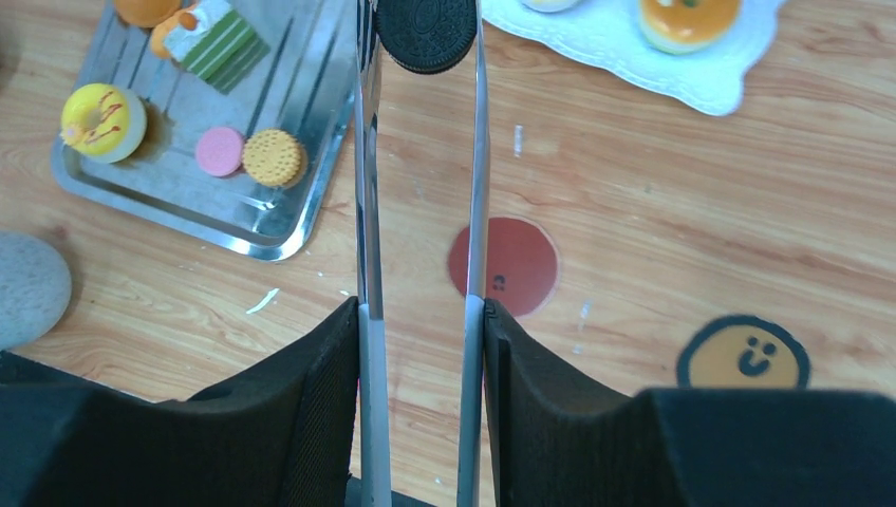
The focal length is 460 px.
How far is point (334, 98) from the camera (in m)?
0.39
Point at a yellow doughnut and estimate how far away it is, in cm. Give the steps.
Position in the image: (104, 111)
Endpoints: (67, 102), (141, 140)
Span in the image = sqrt((141 - 67)^2 + (140 - 102)^2) = 83 px
Physical span ≈ 6.8 cm
Distance = focal length * physical span / span in the image = 460 * 6.8 / 83 = 37.7 cm
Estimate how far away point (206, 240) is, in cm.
38.3
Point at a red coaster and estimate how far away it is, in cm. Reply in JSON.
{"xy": [521, 268], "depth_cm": 35.8}
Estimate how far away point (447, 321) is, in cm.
36.1
